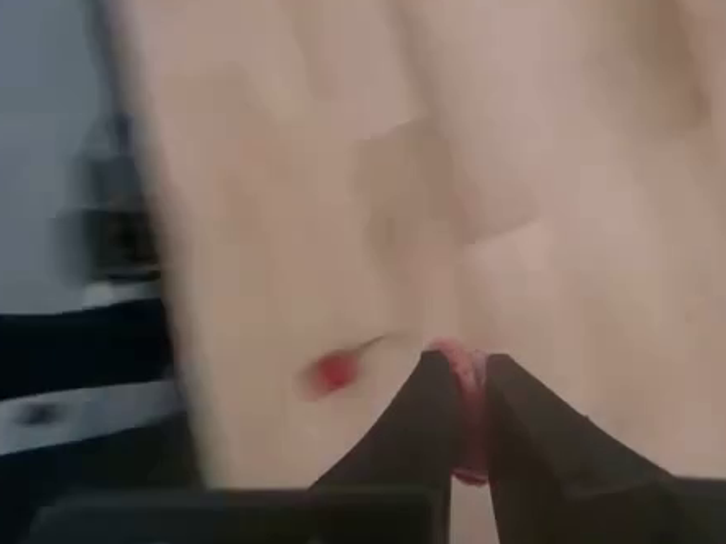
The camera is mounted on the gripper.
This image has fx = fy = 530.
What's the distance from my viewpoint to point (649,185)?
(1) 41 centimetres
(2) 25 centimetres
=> (2) 25 centimetres
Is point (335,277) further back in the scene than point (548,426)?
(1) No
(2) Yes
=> (2) Yes
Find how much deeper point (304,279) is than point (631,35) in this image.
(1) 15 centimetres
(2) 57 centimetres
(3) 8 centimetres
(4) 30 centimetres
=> (3) 8 centimetres
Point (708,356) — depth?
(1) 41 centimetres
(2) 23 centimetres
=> (2) 23 centimetres
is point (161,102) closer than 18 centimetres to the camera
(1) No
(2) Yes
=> (1) No
